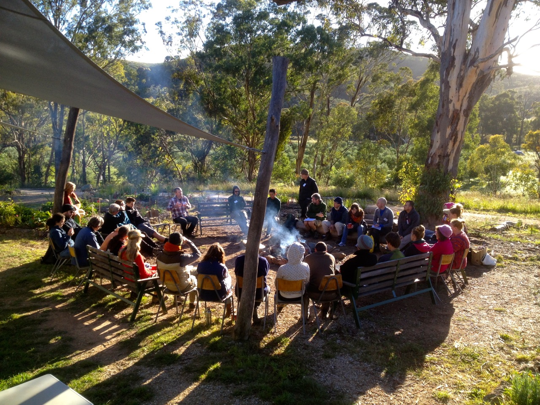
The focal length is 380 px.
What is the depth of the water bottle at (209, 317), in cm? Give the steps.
Edge pixels: (208, 308), (208, 325)
Actual size ≈ 20.5 cm
Size in the image = 325 − 308 = 17 px
Distance from the camera = focal length × actual size / size in the image = 380 × 20.5 / 17 = 458.2 cm
